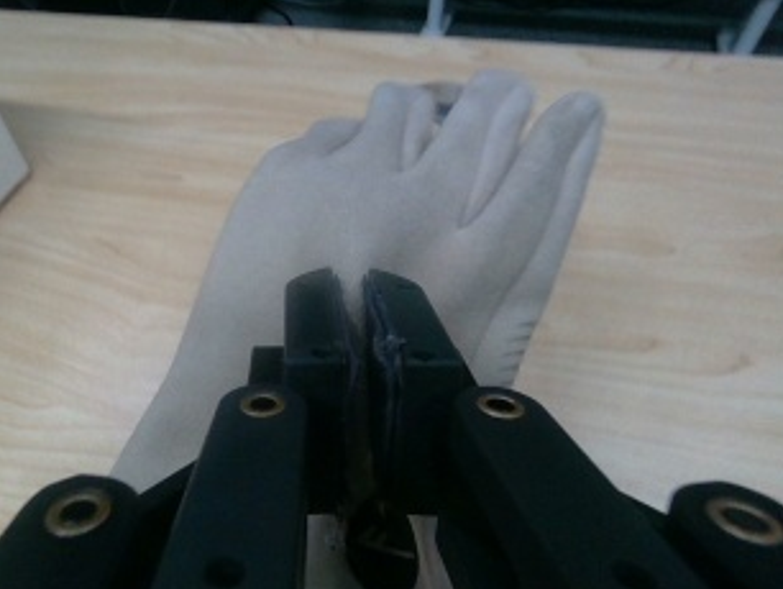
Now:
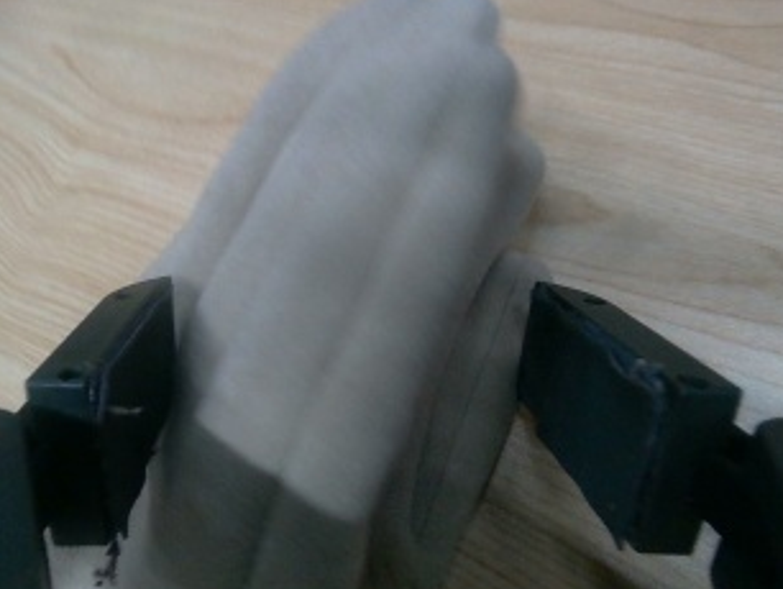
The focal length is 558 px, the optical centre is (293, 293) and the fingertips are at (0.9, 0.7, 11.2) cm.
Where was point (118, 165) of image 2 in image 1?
[181, 310]
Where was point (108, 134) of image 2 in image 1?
[165, 292]
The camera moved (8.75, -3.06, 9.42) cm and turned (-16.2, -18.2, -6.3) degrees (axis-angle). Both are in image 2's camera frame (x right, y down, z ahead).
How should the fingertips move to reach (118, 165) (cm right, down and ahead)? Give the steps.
Same point in image 1: (181, 310)
Lens distortion: small
Without the rotation = (181, 310) rotated by (16.2, 18.2, 6.3) degrees = (368, 146)
Disparity in x = 368 − 118 = 250 px
Pixels from centre = 368 − 293 = 75 px
Depth = (focal length × move right − pixels from centre × move ahead) ÷ disparity = (558 × 8.75 − 75 × 9.42) ÷ 250 = (4882.5 − 706.5) ÷ 250 = 4176 ÷ 250 = 16.7 cm
Right of the camera = (x − centre x) × depth ÷ focal length = (118 − 293) × 16.7 ÷ 558 = -5.2 cm
Down from the camera = (y − centre y) × depth ÷ focal length = (165 − 293) × 16.7 ÷ 558 = -3.8 cm
Offset = (right, down, depth) − fingertips = (-5.2, -3.8, 16.7) − (0.9, 0.7, 11.2) = (-6.1, -4.5, 5.5) cm
Would closing now pinch that exact spot? no
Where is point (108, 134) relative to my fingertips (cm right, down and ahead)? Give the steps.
Same point in image 1: (165, 292)
Lens distortion: small
Without the rotation = (165, 292) rotated by (16.2, 18.2, 6.3) degrees = (354, 126)
Disparity in x = 354 − 108 = 246 px
Pixels from centre = 354 − 293 = 61 px
Depth = (focal length × move right − pixels from centre × move ahead) ÷ disparity = (558 × 8.75 − 61 × 9.42) ÷ 246 = (4882.5 − 574.62) ÷ 246 = 4307.88 ÷ 246 = 17.5 cm
Right of the camera = (x − centre x) × depth ÷ focal length = (108 − 293) × 17.5 ÷ 558 = -5.8 cm
Down from the camera = (y − centre y) × depth ÷ focal length = (134 − 293) × 17.5 ÷ 558 = -5.0 cm
Offset = (right, down, depth) − fingertips = (-5.8, -5.0, 17.5) − (0.9, 0.7, 11.2) = (-6.7, -5.7, 6.3) cm
Would closing now pinch that exact spot? no
